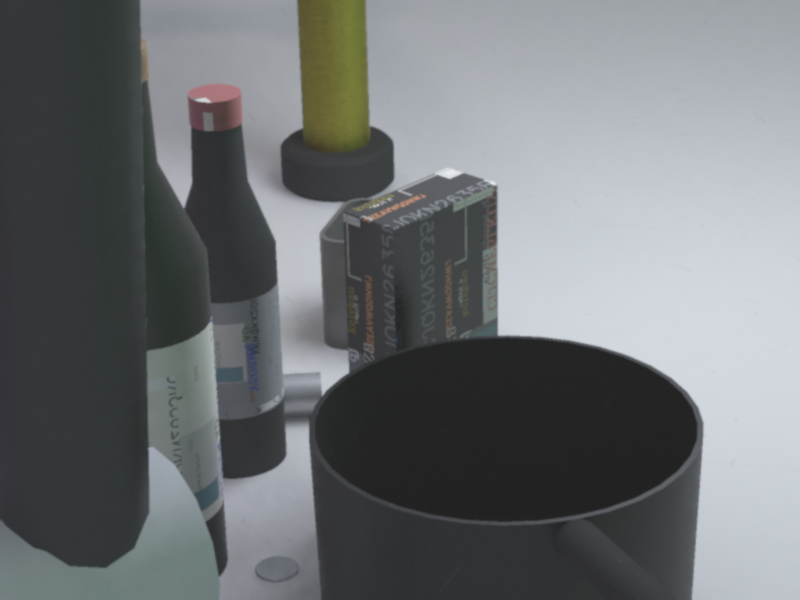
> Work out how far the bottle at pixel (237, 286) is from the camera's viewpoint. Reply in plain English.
From the viewpoint of this photo, the bottle at pixel (237, 286) is 1.24 m away.
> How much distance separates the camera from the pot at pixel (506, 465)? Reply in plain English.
The pot at pixel (506, 465) appears at a camera distance of 1.23 m.
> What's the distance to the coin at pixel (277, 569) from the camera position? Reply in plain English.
Measured from the camera, the coin at pixel (277, 569) is 1.20 m away.
